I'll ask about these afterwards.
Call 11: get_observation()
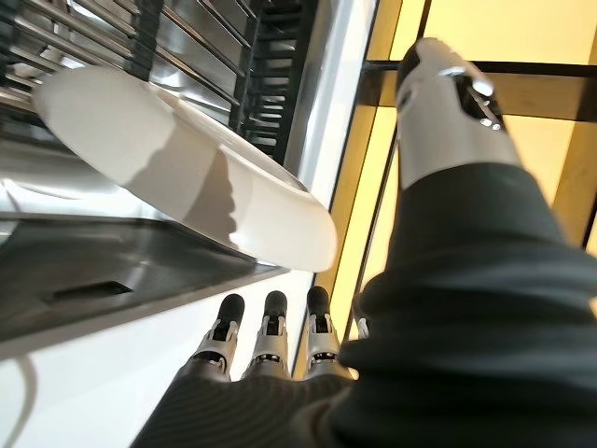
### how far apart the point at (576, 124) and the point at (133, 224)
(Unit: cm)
60 centimeters

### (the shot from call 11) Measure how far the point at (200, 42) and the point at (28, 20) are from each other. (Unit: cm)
13 centimeters

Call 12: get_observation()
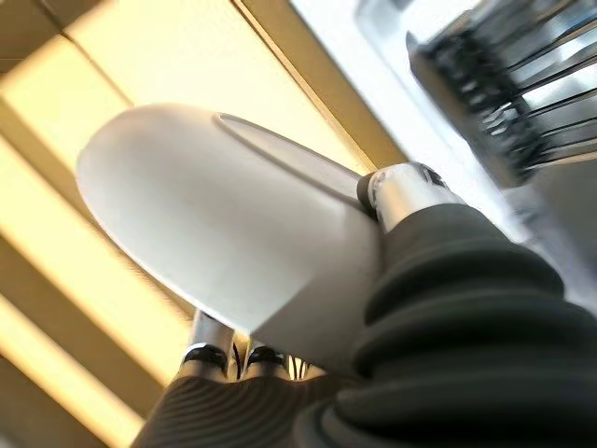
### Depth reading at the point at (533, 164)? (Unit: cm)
35 centimeters

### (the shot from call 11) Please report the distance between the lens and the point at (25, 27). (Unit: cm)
16 centimeters

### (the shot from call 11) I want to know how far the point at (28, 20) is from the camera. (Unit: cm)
17 centimeters

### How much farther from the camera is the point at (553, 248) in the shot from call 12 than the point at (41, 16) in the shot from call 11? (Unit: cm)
23 centimeters

